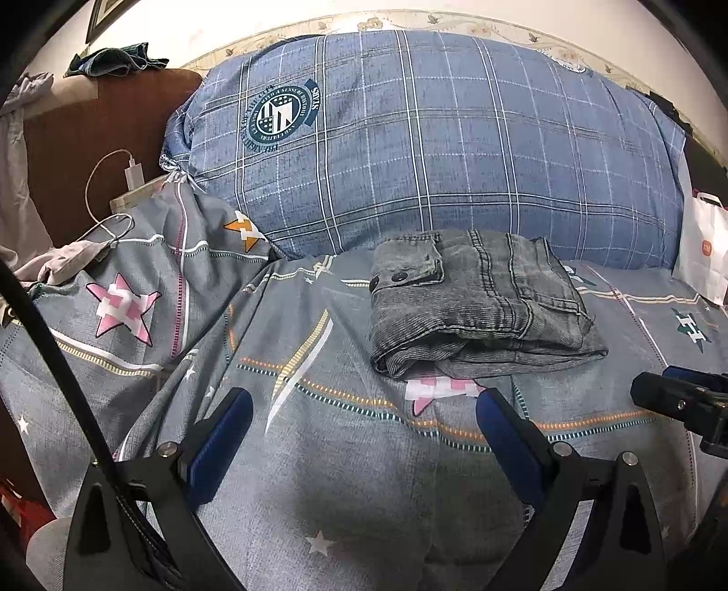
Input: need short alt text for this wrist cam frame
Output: Folded dark denim on a star-patterned bed
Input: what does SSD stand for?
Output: solid-state drive
Input: Camera-to-grey star-print bedsheet at x=319, y=478 range? Reply in plain English.
Output: 15.5 centimeters, roughly.
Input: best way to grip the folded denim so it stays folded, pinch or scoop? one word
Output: scoop
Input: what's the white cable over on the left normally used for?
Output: charging or powering devices
Input: i need the depth for the large blue plaid pillow at x=432, y=150
Reply in plain English.
Output: It's 38.1 centimeters away.
